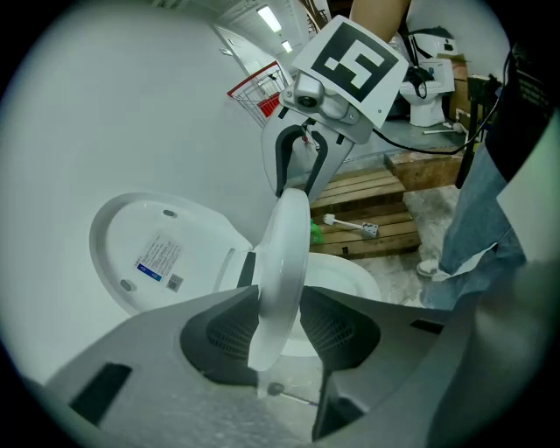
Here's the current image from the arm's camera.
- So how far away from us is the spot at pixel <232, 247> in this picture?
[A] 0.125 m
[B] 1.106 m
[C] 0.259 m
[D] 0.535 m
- D
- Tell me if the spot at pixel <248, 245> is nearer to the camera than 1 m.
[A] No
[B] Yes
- B
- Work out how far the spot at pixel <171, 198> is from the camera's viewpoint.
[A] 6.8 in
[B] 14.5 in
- B
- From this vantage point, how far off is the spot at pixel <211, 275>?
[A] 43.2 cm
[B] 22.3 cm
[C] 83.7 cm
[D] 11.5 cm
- A
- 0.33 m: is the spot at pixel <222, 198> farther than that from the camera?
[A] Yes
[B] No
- A
